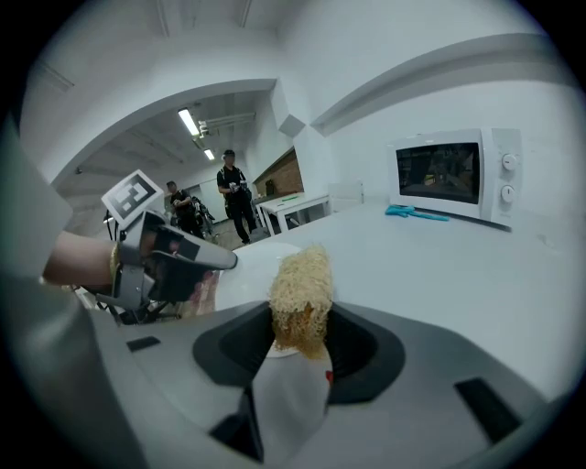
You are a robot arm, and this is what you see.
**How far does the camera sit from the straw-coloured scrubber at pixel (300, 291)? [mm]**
99

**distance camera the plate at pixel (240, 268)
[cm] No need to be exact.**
18

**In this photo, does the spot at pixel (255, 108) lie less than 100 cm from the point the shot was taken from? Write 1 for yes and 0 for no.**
0

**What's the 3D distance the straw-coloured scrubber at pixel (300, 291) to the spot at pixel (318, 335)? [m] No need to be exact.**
0.04

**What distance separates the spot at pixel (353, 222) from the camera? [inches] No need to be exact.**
17

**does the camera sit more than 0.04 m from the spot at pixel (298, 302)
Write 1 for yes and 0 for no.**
1

